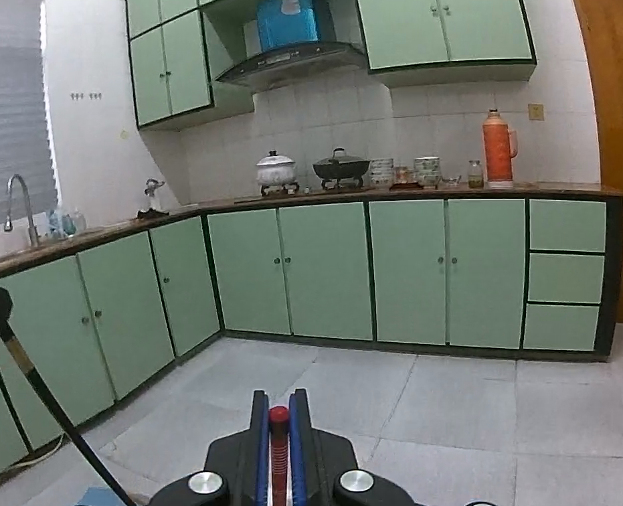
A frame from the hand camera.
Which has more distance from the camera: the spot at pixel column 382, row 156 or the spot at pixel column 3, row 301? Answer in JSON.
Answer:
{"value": "spot at pixel column 382, row 156"}
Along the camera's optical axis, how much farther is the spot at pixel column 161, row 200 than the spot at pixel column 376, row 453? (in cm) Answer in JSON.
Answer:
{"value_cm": 134}
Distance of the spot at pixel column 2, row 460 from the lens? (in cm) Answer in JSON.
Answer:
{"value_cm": 105}
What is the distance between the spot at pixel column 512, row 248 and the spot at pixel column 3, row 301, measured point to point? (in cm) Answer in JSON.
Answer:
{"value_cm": 179}
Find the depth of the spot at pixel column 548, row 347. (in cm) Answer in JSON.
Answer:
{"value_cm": 164}
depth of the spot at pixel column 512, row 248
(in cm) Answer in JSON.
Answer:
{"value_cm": 163}
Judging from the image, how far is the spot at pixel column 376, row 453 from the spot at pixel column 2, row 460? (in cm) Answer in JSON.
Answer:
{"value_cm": 138}
